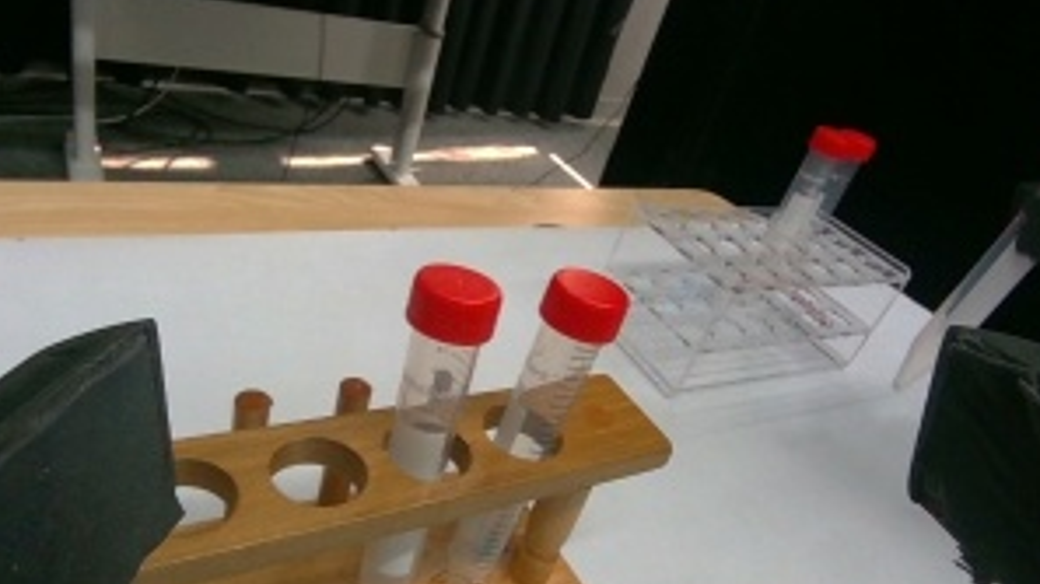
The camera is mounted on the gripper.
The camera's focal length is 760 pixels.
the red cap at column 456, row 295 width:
19 mm
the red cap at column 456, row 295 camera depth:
167 mm
